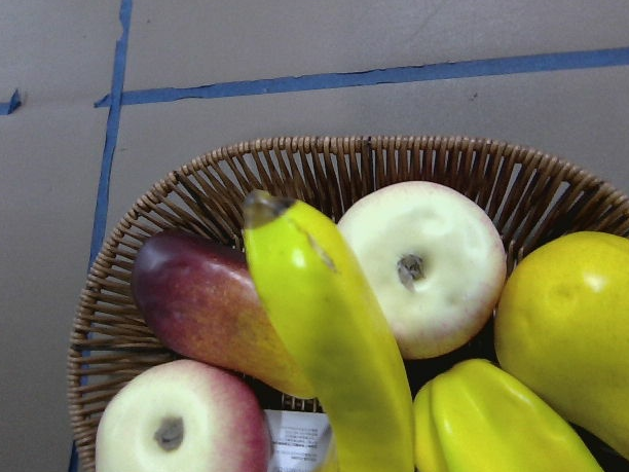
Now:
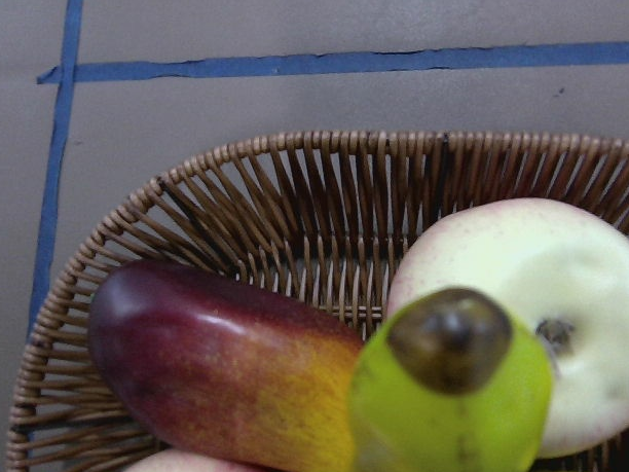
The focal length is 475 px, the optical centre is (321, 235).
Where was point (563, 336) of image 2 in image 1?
[416, 265]
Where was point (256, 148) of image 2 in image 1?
[241, 150]
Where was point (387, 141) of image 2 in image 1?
[330, 143]
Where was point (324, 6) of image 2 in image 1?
[300, 40]
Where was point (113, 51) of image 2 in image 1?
[148, 81]
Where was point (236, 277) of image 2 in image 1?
[233, 247]
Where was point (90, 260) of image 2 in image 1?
[128, 230]
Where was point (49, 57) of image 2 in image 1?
[103, 87]
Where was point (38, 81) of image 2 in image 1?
[95, 106]
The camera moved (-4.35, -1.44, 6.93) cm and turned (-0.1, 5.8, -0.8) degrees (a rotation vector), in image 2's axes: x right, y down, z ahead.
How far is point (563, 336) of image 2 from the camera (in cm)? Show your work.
In image 1: (416, 265)
Lens distortion: small
With the camera's turn undone = (416, 265) rotated by (0.1, -5.8, 0.8) degrees = (366, 265)
Disparity in x = 366 - 563 = -197 px
Pixels from centre = 366 - 321 = 45 px
Depth = (focal length × move right - pixels from centre × move ahead) / disparity = (475 × (-4.35) - 45 × 6.93) / (-197) = (-2066.25 - 311.85) / (-197) = -2378.1 / (-197) = 12.1 cm
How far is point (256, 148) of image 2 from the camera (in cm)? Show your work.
In image 1: (241, 150)
Lens distortion: small
With the camera's turn undone = (241, 150) rotated by (0.1, -5.8, 0.8) degrees = (192, 146)
Disparity in x = 192 - 256 = -64 px
Pixels from centre = 192 - 321 = -129 px
Depth = (focal length × move right - pixels from centre × move ahead) / disparity = (475 × (-4.35) - (-129) × 6.93) / (-64) = (-2066.25 - (-893.97)) / (-64) = -1172.28 / (-64) = 18.3 cm
